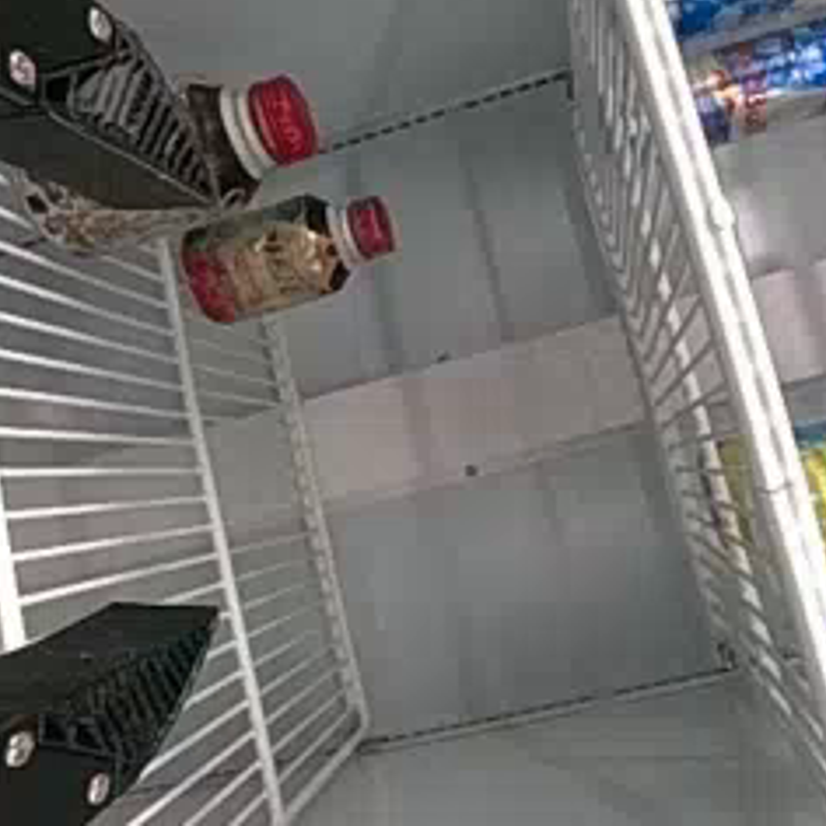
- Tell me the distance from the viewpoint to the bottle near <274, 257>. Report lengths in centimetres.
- 46.3cm
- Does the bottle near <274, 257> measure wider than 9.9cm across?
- nope
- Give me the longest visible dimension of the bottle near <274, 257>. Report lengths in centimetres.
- 13.1cm
